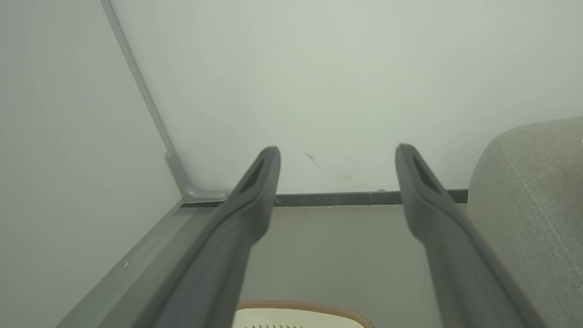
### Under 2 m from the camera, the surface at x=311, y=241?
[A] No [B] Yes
[B] Yes

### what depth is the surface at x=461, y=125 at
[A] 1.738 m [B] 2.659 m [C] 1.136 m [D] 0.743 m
[D] 0.743 m

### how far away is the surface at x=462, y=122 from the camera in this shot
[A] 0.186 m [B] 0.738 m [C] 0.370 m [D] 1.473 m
[B] 0.738 m

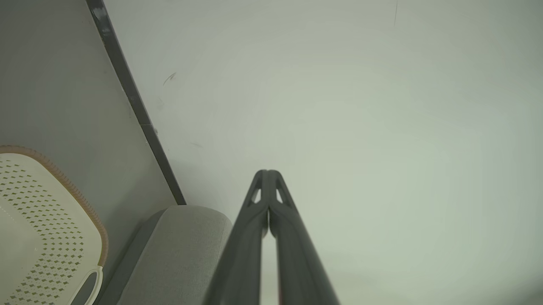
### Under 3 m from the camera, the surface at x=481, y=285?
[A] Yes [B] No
[A] Yes

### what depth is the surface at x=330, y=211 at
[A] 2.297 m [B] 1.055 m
[B] 1.055 m

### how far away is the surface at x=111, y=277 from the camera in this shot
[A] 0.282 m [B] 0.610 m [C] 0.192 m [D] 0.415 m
[B] 0.610 m

